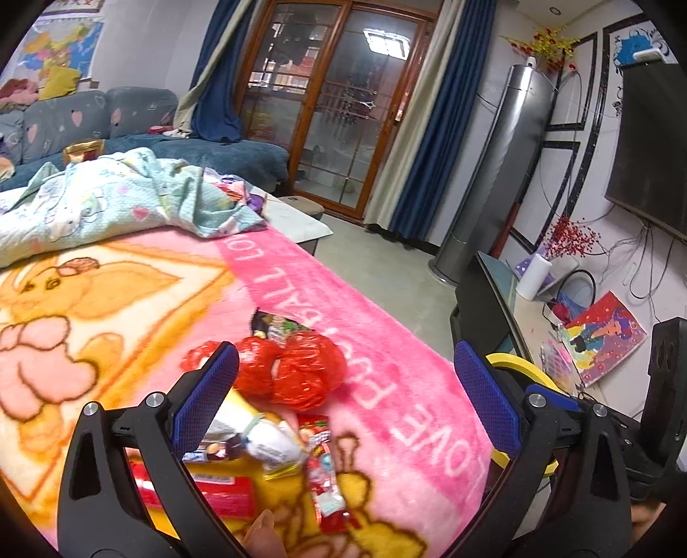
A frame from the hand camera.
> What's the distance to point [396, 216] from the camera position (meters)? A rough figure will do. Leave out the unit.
2.1
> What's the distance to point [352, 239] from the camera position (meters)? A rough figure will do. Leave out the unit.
2.1
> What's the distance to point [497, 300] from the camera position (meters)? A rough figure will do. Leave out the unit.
0.9
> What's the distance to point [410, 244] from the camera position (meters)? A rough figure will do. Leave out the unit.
2.3
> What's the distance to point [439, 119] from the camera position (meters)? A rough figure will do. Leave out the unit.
1.7
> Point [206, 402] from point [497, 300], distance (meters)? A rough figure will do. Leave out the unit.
1.1
